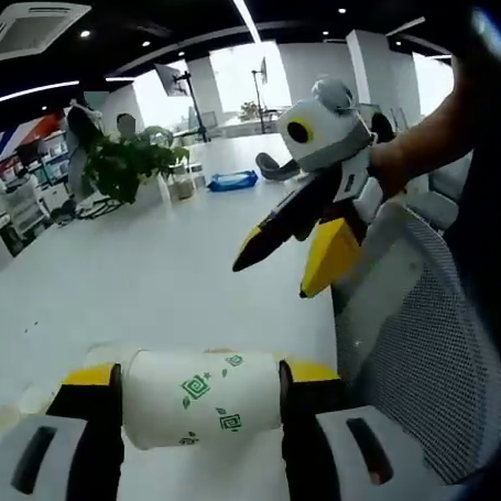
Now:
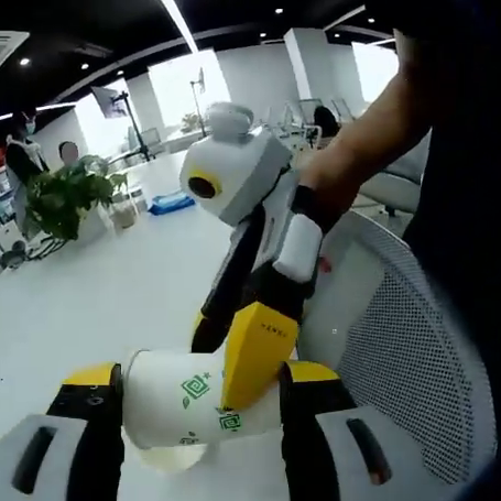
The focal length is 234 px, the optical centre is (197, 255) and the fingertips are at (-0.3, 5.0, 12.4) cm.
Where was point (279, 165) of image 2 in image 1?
[361, 141]
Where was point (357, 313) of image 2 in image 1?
[392, 306]
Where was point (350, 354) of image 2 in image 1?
[381, 346]
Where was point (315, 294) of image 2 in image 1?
[357, 283]
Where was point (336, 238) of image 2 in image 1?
[384, 227]
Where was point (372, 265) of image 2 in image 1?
[413, 259]
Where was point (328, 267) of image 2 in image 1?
[371, 259]
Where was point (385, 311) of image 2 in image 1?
[419, 304]
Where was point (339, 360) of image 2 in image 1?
[369, 352]
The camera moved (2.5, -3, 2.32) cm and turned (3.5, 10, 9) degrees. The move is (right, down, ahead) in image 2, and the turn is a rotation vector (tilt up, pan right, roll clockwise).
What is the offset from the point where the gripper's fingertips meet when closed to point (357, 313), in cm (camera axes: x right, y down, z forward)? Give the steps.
Same point in image 1: (392, 306)
Lens distortion: too large to triangulate
Depth by eye ≈ 22.7 cm
Right of the camera ≈ 19.3 cm
Down from the camera ≈ 7.0 cm
Offset = (right, down, depth) − fingertips = (19.3, 7.0, 22.7) − (-0.3, 5.0, 12.4) = (19.6, 2.0, 10.3) cm
Between the fingers? no
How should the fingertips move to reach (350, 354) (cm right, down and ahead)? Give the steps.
Same point in image 1: (381, 346)
Lens distortion: too large to triangulate
Depth by eye ≈ 22.1 cm
Right of the camera ≈ 18.7 cm
Down from the camera ≈ 12.1 cm
Offset = (right, down, depth) − fingertips = (18.7, 12.1, 22.1) − (-0.3, 5.0, 12.4) = (19.0, 7.1, 9.7) cm
Between the fingers? no
